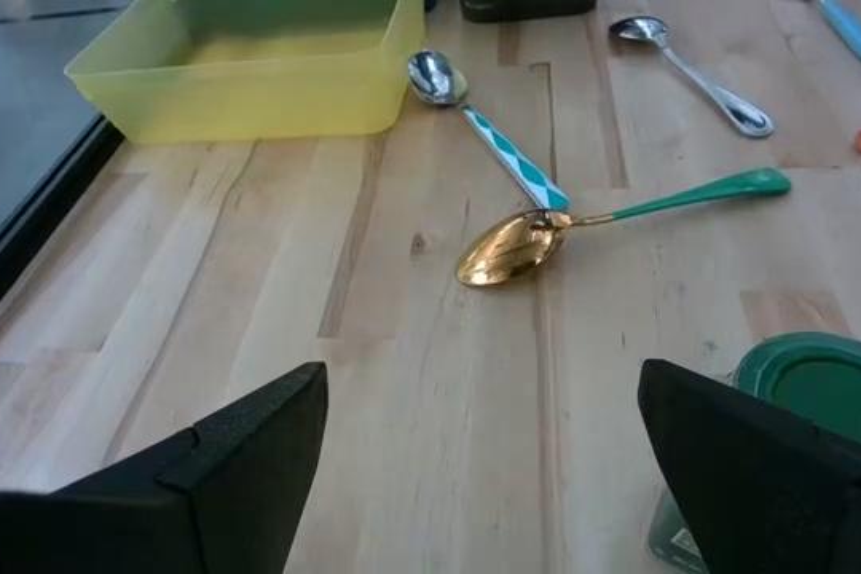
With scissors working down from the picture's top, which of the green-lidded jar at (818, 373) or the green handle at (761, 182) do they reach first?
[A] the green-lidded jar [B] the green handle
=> B
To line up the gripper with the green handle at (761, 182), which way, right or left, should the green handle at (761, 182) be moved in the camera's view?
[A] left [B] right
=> A
